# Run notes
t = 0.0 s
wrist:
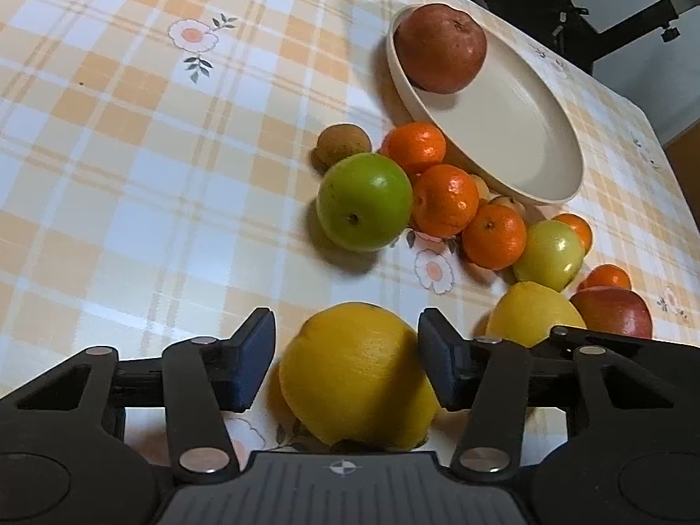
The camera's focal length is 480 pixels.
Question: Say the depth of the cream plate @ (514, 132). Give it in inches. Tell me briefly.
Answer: Its depth is about 14.8 inches.

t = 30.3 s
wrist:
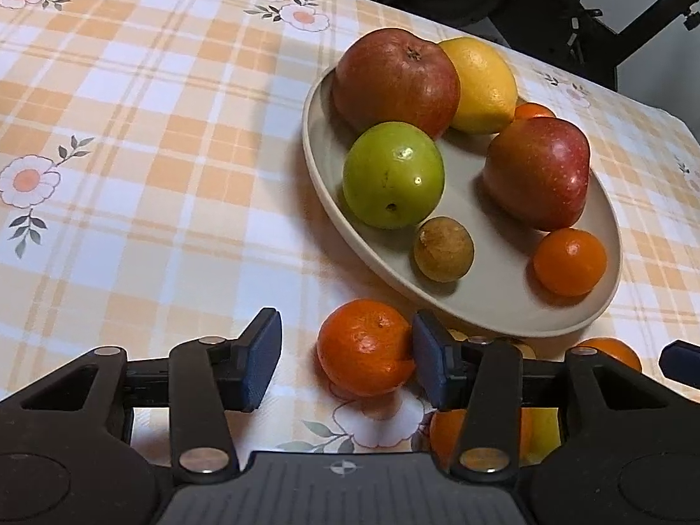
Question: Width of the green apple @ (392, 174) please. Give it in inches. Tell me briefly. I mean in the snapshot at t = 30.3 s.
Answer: Just about 1.8 inches.

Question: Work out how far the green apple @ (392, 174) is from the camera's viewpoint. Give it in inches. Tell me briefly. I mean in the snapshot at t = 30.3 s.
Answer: It's roughly 7.7 inches from the lens.

